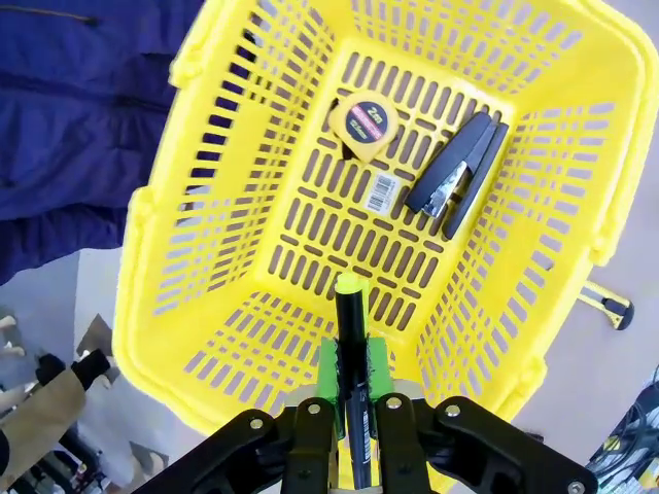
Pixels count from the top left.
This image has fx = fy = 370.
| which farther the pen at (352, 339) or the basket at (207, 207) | the basket |
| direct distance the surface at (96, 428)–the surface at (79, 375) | 29.8 inches |
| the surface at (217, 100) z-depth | 8.6 inches |
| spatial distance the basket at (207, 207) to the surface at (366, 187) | 6.5 inches |
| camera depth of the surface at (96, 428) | 72.7 inches |
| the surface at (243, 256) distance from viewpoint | 14.2 inches |
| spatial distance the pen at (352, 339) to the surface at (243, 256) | 9.6 inches |
